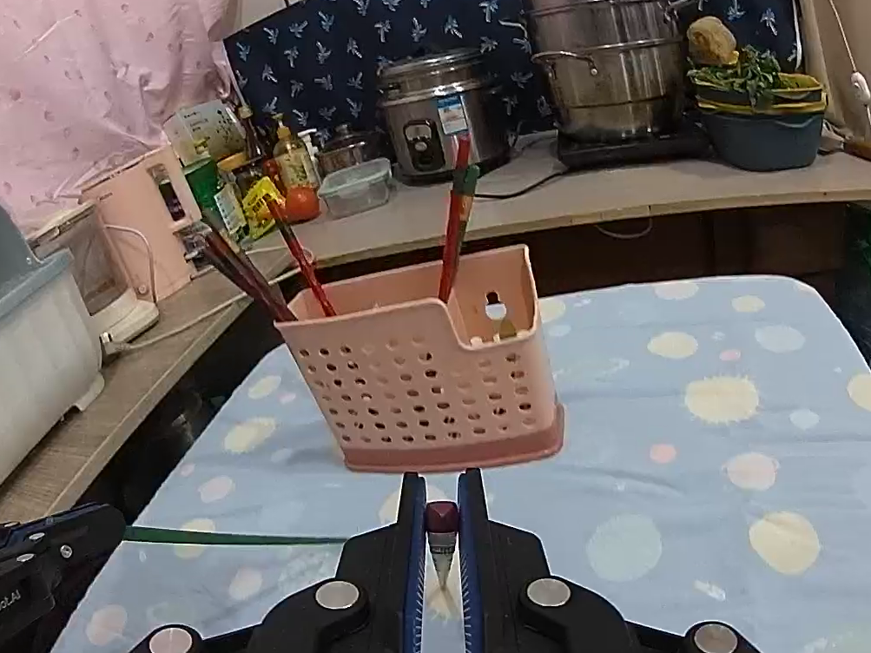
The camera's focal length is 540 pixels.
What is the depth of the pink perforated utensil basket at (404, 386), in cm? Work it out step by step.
Actual size ≈ 16.0 cm
Edges: (398, 269), (442, 471)
Apparent size = √((442 - 398)² + (471 - 269)²) = 207 px
Distance from the camera = focal length · actual size / apparent size = 540 · 16.0 / 207 = 41.7 cm
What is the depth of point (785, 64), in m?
0.865
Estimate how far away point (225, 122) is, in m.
1.265
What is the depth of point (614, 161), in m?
0.878
